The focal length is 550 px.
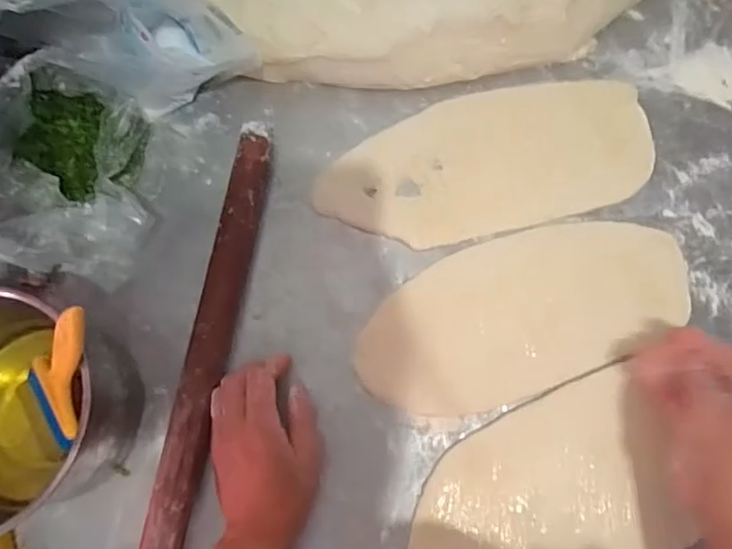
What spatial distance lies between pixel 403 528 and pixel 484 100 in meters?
0.38

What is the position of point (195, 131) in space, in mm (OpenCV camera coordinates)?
(-161, -137, 526)

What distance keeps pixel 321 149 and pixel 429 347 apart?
20.5 centimetres

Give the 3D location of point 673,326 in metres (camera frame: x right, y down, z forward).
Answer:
(0.253, 0.043, 0.449)

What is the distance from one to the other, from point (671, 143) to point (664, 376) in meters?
0.23

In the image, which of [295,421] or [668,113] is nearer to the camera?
[295,421]

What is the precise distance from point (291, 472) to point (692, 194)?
16.58 inches

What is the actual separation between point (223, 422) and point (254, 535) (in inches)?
3.19

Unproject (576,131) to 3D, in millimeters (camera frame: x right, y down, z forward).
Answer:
(193, -131, 494)

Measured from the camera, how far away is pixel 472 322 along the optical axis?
472 mm

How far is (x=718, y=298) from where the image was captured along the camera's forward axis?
47.0cm

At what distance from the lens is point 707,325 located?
463mm

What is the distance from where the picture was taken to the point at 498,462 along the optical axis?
1.458ft

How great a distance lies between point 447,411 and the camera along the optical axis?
1.497ft

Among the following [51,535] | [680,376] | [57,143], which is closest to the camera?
[680,376]

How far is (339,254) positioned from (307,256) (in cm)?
2.9

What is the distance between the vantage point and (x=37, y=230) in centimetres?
41.8

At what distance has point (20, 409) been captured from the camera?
1.460ft

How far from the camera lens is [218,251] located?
0.47m

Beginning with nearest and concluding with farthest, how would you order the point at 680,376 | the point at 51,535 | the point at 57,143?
the point at 680,376 → the point at 51,535 → the point at 57,143

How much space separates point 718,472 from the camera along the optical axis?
0.34 metres

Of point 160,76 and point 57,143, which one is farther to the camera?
point 57,143

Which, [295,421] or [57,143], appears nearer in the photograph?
[295,421]
